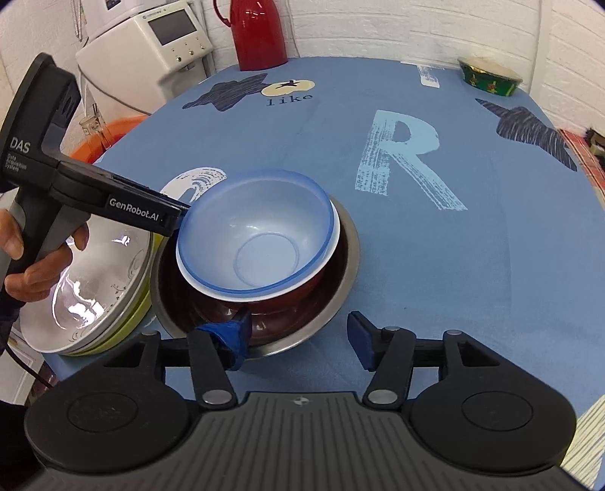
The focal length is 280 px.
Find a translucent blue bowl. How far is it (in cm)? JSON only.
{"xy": [253, 236], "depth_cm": 18.9}
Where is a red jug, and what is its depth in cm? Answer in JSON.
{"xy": [255, 24], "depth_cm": 54.9}
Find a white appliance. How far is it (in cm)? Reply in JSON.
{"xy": [141, 64], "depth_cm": 57.9}
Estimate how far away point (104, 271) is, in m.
0.228
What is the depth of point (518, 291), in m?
0.179
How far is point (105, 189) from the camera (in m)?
0.122
